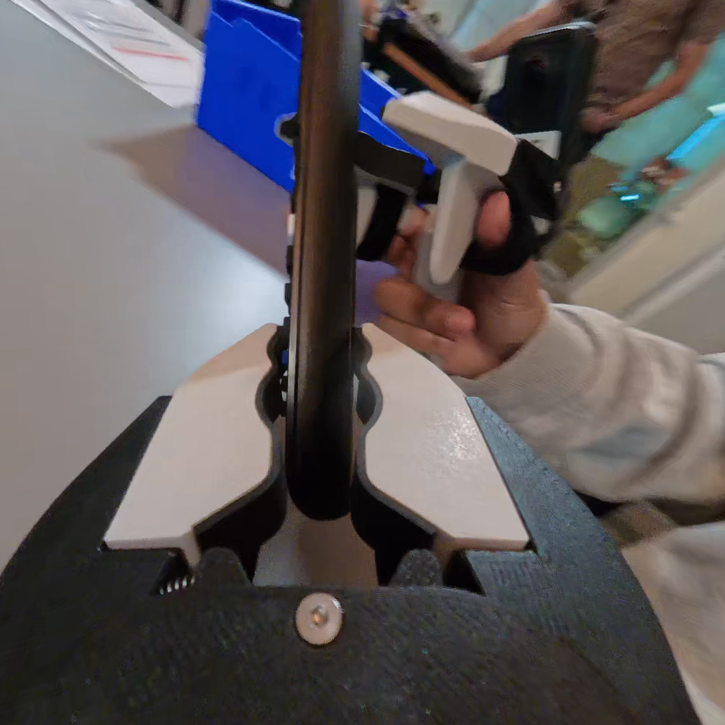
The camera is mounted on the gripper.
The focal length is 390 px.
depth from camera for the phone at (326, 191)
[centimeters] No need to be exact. About 12cm
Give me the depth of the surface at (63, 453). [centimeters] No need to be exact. About 14cm
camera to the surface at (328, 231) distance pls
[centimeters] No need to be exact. About 12cm
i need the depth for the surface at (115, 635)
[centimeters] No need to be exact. About 5cm
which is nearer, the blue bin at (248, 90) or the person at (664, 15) The blue bin
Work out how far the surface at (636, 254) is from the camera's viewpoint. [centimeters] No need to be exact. About 343cm
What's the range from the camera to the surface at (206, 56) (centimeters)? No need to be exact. About 32cm
